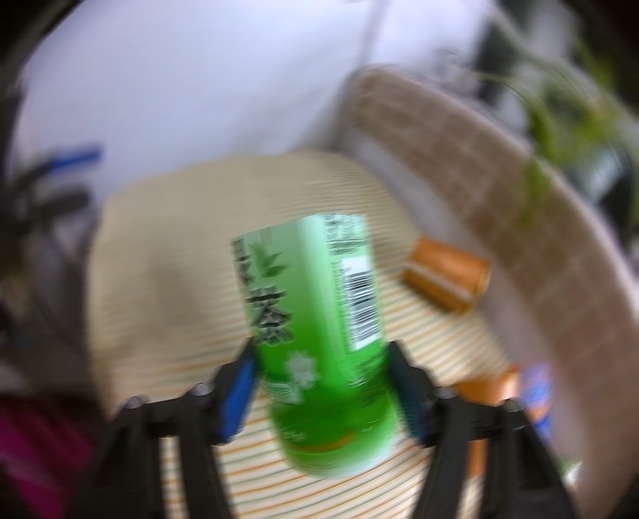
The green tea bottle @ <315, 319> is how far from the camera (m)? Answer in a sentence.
It's roughly 0.084 meters from the lens.
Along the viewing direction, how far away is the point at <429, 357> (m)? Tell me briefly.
Maybe 0.223 meters.
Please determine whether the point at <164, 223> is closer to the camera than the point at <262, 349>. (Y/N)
N
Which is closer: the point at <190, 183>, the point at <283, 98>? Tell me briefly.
The point at <190, 183>, I think.
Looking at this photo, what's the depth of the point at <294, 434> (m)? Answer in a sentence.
It's roughly 0.085 meters from the lens.
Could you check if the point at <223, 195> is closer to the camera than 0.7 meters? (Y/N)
Y
